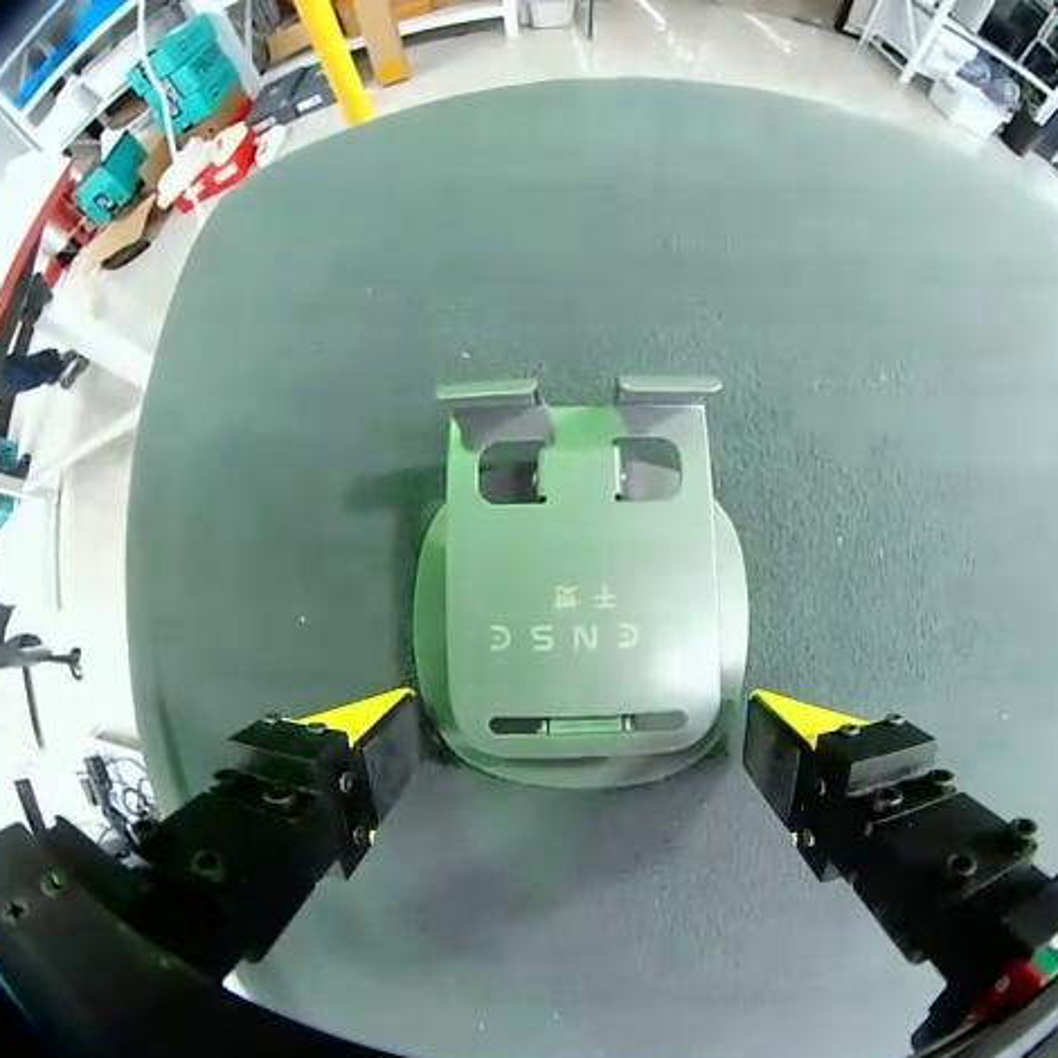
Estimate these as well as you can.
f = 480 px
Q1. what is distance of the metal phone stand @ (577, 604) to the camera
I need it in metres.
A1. 0.097 m

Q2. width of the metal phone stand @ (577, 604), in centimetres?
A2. 8.3 cm

